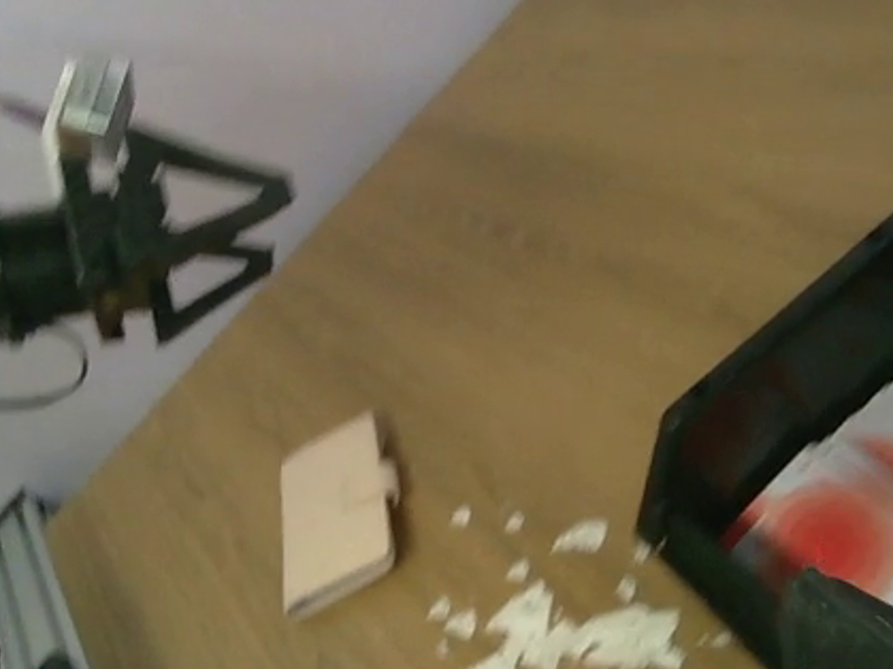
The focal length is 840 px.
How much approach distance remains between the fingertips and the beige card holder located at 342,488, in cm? 33.8 centimeters
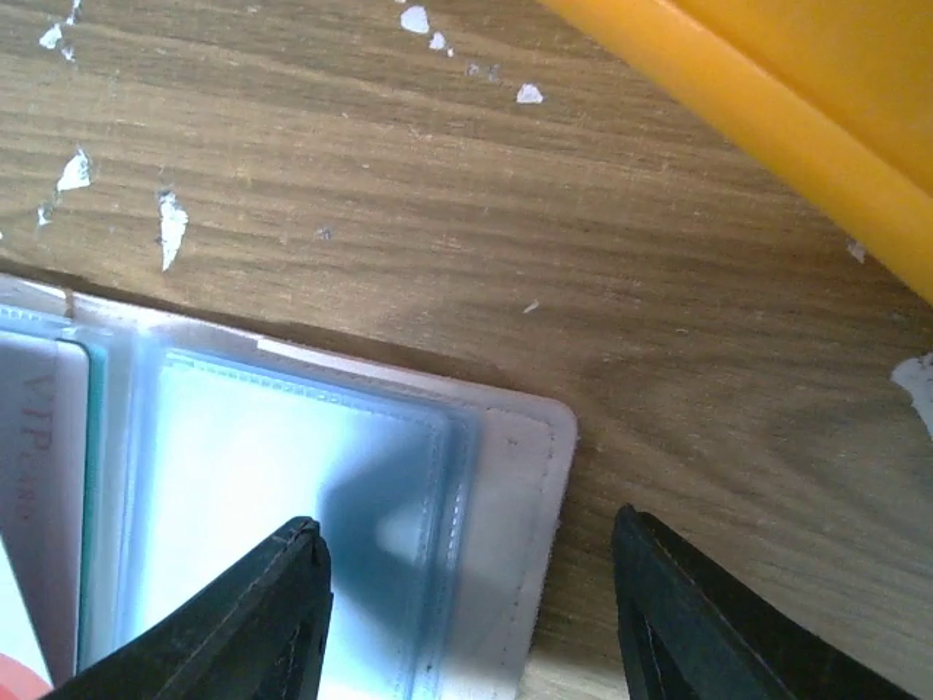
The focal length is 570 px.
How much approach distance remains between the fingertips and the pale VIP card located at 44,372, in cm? 2.2 centimeters
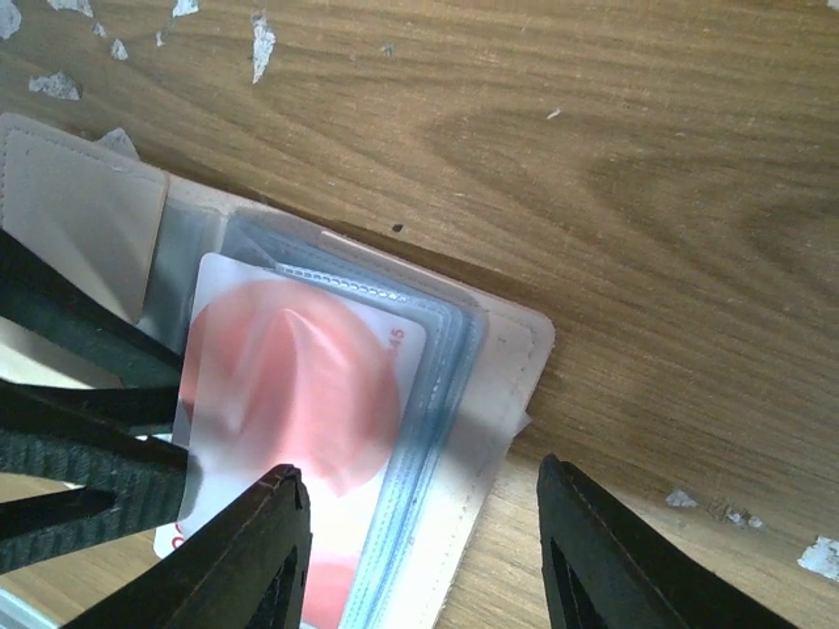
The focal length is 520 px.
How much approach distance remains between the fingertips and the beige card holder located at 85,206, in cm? 7.2 centimeters
